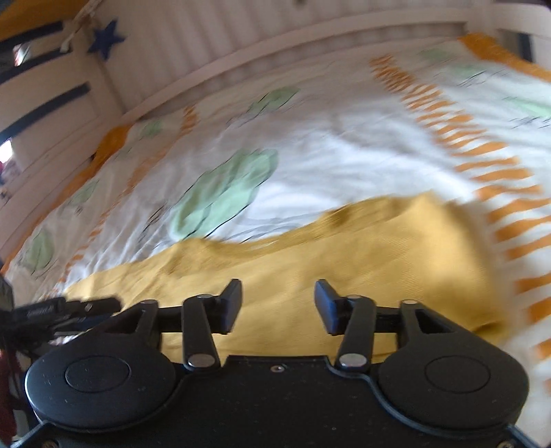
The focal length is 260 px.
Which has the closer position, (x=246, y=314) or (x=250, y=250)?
(x=246, y=314)

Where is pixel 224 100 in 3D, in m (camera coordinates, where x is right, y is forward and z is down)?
(-0.238, 1.006, -0.544)

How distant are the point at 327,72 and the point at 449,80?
494mm

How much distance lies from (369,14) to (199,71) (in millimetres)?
789

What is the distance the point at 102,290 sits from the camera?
34.1 cm

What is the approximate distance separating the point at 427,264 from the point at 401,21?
1.061m

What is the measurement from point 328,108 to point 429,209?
0.447m

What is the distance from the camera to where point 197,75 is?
1010 millimetres

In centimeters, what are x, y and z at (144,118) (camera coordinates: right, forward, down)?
(-72.9, 117.6, -58.7)

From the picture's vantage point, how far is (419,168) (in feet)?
0.914

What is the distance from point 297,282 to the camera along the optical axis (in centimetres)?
21.7

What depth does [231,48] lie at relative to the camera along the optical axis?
93.7 centimetres

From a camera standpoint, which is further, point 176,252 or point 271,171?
point 271,171

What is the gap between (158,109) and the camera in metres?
1.155

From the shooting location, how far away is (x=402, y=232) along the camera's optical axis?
212 mm

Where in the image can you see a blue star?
(105,40)

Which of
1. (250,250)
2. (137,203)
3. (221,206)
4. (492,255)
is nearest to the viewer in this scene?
(492,255)

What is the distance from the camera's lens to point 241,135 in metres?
0.658
